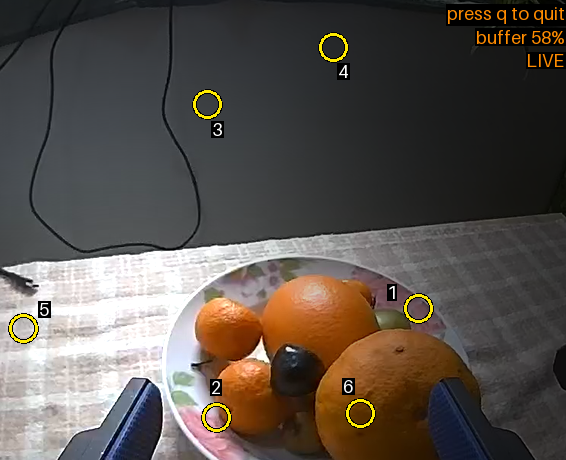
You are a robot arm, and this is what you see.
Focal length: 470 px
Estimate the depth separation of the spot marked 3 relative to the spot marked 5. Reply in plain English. Roughly 294 mm.
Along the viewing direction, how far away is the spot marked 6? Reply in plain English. It's about 176 mm away.
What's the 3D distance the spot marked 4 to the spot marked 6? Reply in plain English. That's roughly 516 mm.
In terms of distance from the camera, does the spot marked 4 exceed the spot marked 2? Yes.
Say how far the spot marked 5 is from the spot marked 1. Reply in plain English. About 271 mm.
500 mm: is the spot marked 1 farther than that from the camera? No.
